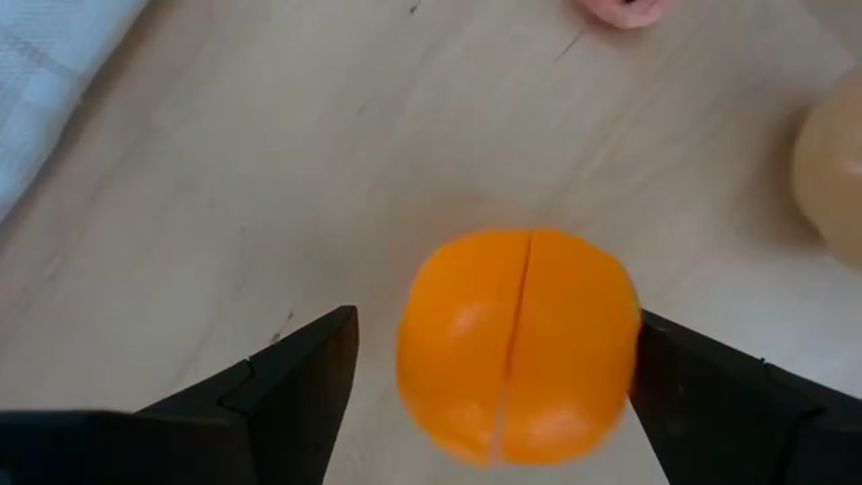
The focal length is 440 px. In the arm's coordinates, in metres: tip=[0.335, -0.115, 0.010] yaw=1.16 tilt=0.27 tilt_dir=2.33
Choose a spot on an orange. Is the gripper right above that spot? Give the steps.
Orange: at (519, 344)
Going straight down, the gripper lands at: (475, 323)
Offset right in the image: about 0.003 m
Offset up in the image: about 0.003 m
Image right, in the arm's axes = (cos(yaw), sin(yaw)) = (cos(1.16), sin(1.16)) = (0.399, 0.917)
Image up, in the arm's axes = (-sin(yaw), cos(yaw)) = (-0.917, 0.399)
Move = offset right * image right + offset up * image up = 0.003 * (0.399, 0.917) + 0.003 * (-0.917, 0.399) = (-0.002, 0.004) m
New position = tip + move = (0.335, -0.115) + (-0.002, 0.004) = (0.333, -0.111) m
Distance to move = sqrt((-0.002)^2 + 0.004^2) = 0.004 m
Lined up (within 0.02 m)? 0.004 < 0.02, so yes
